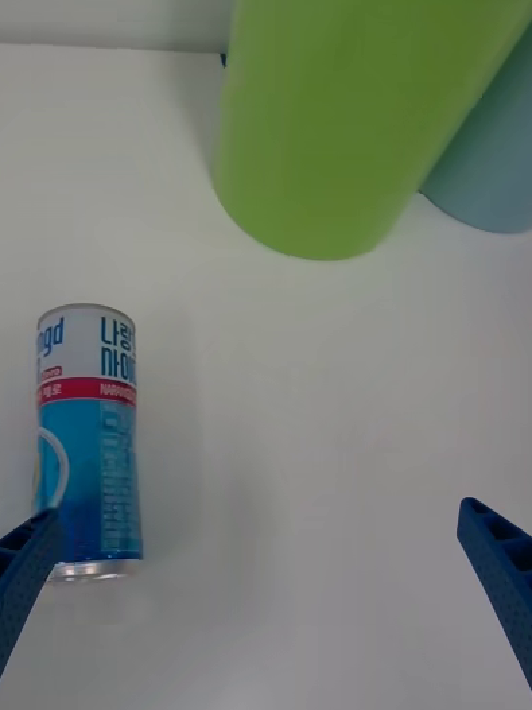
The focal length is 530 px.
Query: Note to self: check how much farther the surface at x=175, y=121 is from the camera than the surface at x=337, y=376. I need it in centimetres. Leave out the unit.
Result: 8.5
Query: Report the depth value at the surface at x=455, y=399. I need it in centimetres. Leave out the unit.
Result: 35.3
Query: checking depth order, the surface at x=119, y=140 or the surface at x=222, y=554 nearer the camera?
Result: surface at x=222, y=554
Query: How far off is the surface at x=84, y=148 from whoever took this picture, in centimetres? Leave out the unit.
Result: 39.9
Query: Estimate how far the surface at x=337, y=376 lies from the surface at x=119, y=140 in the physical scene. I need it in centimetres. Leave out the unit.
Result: 24.8
